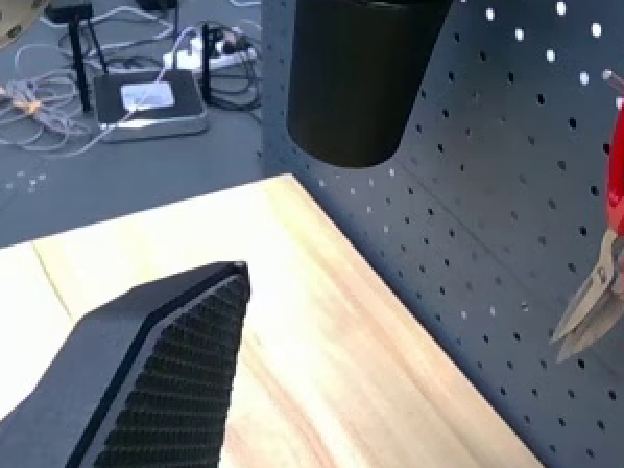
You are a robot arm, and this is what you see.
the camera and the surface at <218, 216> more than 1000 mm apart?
No.
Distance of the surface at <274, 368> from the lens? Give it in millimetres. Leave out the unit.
528
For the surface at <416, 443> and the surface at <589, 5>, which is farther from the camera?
surface at <416, 443>
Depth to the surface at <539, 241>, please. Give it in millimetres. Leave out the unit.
429
